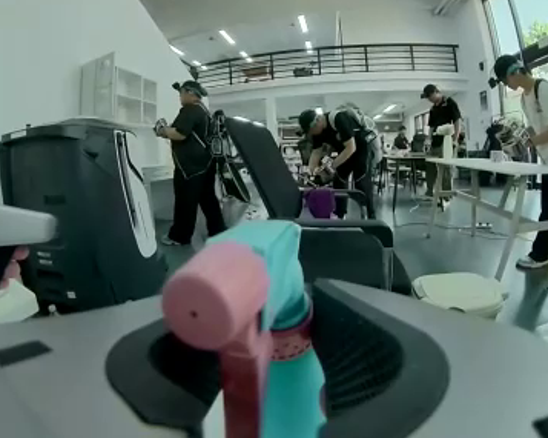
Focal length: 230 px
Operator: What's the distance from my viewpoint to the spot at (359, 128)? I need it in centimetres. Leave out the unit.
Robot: 187.2
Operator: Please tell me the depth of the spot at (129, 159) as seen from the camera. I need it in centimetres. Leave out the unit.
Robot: 117.0
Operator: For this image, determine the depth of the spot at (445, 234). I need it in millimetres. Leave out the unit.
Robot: 1942
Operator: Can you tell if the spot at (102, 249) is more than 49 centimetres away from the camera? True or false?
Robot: true
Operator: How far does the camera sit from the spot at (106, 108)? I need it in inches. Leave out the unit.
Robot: 73.3
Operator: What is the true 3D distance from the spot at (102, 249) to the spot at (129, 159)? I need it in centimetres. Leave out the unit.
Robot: 52.3
